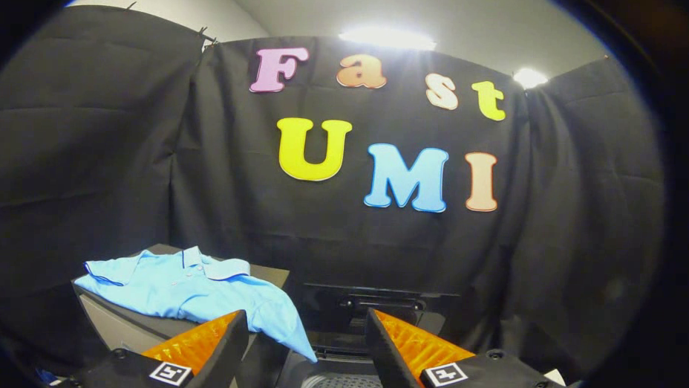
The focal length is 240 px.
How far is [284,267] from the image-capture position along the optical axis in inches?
39.62

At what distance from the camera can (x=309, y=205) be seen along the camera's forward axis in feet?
3.36

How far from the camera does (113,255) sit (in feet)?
1.96

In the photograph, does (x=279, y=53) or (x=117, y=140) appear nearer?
(x=117, y=140)

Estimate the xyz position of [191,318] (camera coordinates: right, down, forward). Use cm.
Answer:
(-20.7, 19.3, 24.3)

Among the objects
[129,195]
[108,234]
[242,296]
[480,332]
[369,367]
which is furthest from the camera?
[480,332]

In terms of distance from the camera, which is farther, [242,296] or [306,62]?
[306,62]

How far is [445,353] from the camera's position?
81 millimetres

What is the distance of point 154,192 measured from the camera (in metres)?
0.80

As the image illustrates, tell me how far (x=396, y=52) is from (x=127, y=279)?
142.3 centimetres

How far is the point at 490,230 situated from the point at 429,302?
0.75 m

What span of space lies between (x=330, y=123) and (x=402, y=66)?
519 mm

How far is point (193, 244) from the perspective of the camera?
0.91 metres

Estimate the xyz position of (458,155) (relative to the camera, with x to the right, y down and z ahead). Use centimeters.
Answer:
(51.7, -20.8, 100.9)

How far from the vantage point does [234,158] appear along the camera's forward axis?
0.97m

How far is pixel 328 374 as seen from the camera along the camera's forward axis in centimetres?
41.3

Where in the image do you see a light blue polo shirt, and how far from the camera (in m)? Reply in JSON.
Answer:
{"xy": [196, 290], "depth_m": 0.294}

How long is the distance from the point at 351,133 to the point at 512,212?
871mm

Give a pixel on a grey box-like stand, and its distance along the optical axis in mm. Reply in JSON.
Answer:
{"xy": [129, 324], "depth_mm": 192}
